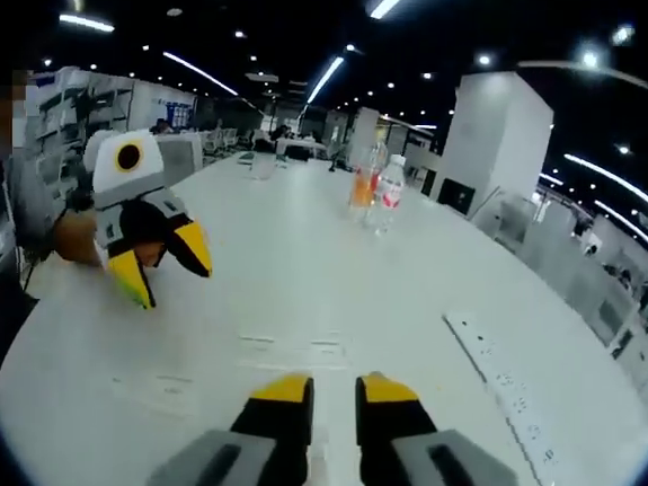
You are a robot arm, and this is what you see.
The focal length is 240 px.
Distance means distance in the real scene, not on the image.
Can you measure the spot at (299, 319) to the spot at (511, 214)? Round it.
100 inches
Can you measure the spot at (223, 336) to the spot at (530, 333)? Round it.
19 inches
Can you measure the spot at (212, 342) to the spot at (264, 401)? Round it.
5 inches
Give me the depth of the spot at (212, 342). Round it.
7 inches
does the camera sit more than 19 inches from the spot at (292, 183)
yes
